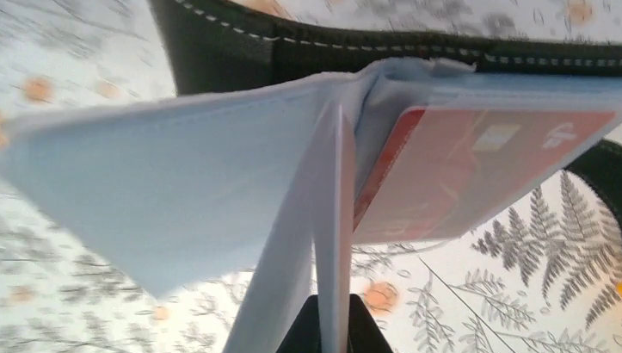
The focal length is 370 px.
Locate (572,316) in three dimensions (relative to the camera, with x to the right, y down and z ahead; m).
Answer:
(0.156, 0.083, 0.209)

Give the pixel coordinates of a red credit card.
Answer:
[473,170]

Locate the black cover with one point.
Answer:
(249, 54)

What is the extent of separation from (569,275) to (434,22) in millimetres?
171

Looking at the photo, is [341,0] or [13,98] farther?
[13,98]

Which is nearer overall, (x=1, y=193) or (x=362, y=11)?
(x=362, y=11)

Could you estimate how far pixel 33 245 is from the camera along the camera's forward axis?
25.5cm

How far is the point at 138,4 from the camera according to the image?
244mm

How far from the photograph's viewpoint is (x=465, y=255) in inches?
8.54

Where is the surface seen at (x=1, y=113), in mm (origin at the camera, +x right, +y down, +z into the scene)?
(-207, -42, 257)

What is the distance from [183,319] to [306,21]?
205mm

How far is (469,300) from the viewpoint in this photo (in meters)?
0.217

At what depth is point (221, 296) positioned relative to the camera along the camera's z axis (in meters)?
0.237

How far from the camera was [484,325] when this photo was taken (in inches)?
8.48

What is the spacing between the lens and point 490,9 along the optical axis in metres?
0.214

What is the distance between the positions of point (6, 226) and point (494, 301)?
321 millimetres

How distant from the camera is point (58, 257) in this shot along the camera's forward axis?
252mm

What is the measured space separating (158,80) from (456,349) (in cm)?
25.1
